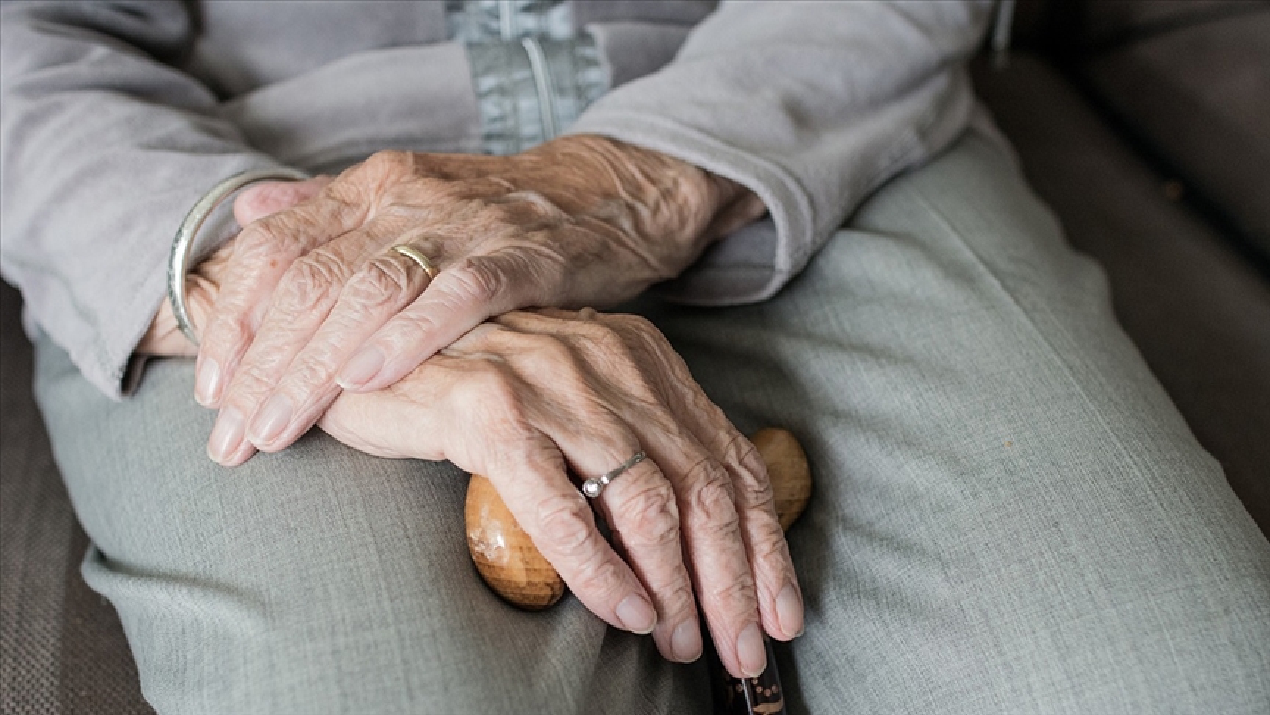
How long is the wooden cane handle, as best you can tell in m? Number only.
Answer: 0.124
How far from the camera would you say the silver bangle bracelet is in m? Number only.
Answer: 0.528
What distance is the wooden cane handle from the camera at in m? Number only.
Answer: 0.461
